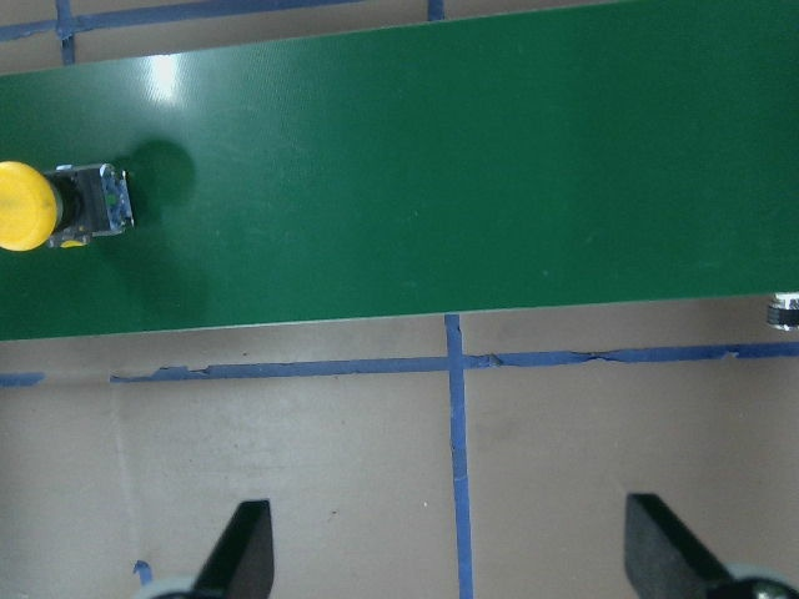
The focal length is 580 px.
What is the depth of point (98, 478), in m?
0.436
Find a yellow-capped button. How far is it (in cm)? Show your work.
Location: (29, 205)
Edge pixels: (29, 166), (29, 248)
Apparent size = 248 − 166 = 82 px
Physical size ≈ 3.8 cm
Distance from the camera = focal length × physical size / apparent size = 580 × 3.8 / 82 = 26.9 cm
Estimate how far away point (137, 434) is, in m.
0.427
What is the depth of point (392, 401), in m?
0.404
